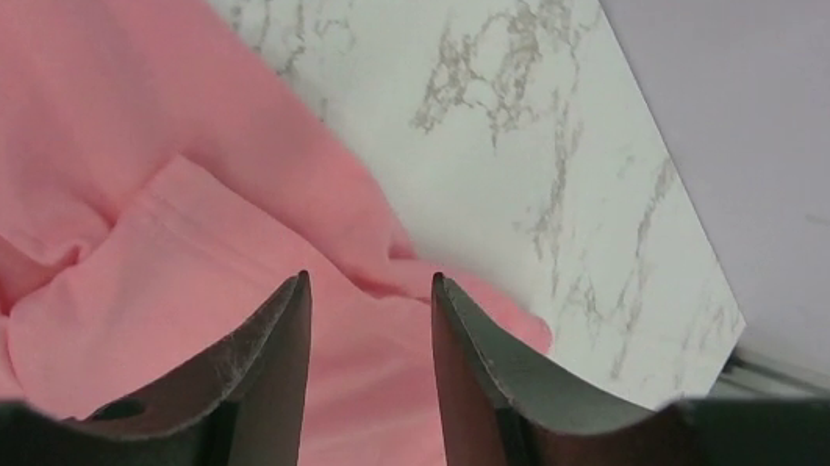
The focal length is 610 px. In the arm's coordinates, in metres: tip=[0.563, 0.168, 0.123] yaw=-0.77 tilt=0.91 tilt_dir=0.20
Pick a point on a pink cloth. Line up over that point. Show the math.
Pink cloth: at (103, 179)
Where the gripper would land: (213, 227)
Gap right in the image ≈ -0.037 m
Gap up in the image ≈ 0.021 m
Image right, in the arm's axes = (cos(yaw), sin(yaw)) = (cos(-0.77), sin(-0.77)) = (0.718, -0.696)
Image up, in the arm's axes = (-sin(yaw), cos(yaw)) = (0.696, 0.718)
Move = gap right × image right + gap up × image up = -0.037 × (0.718, -0.696) + 0.021 × (0.696, 0.718) = (-0.012, 0.041) m
Target = tip + move = (0.563, 0.168) + (-0.012, 0.041) = (0.551, 0.209) m
Length of the move = √((-0.012)² + 0.041²) = 0.043 m
Lined up already (within 0.02 m)? 0.043 ≥ 0.02, so no
